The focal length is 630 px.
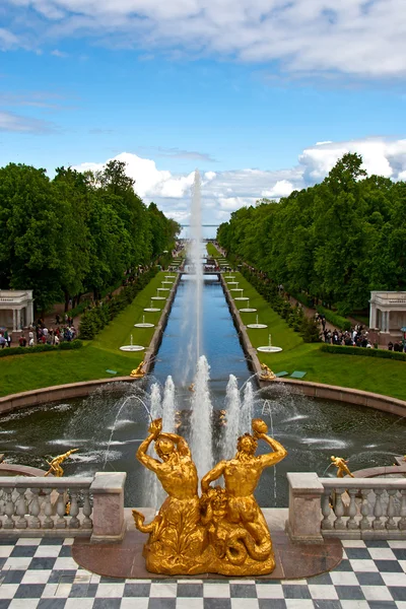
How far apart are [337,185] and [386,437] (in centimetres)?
3273

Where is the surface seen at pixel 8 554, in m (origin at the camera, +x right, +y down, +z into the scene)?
(-3.62, 4.66, 11.74)

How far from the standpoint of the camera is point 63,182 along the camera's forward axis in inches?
2190

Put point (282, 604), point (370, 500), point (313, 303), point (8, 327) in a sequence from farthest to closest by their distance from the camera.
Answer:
1. point (313, 303)
2. point (8, 327)
3. point (370, 500)
4. point (282, 604)

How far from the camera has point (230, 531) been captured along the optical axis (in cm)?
1105

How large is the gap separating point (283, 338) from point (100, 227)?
2449 centimetres

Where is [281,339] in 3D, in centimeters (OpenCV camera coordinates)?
(594, 265, 4762)

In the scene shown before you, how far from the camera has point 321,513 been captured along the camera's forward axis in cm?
1357

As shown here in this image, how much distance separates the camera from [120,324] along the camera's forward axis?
5322 centimetres

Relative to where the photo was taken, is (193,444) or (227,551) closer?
(227,551)

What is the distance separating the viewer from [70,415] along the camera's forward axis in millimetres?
29641

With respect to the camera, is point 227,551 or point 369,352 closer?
point 227,551

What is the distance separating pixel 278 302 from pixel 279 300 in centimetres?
98

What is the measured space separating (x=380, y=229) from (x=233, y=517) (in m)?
47.4

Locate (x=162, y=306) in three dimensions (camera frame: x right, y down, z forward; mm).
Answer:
(-4411, 168, 69375)

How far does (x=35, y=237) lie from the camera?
4828 centimetres

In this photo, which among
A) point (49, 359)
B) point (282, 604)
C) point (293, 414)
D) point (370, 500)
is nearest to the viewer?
point (282, 604)

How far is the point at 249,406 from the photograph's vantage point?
101ft

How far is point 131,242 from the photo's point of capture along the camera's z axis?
7900cm

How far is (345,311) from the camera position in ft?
172

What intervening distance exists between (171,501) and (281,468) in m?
12.2

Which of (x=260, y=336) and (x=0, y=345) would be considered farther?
(x=260, y=336)

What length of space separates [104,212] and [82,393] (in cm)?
3661
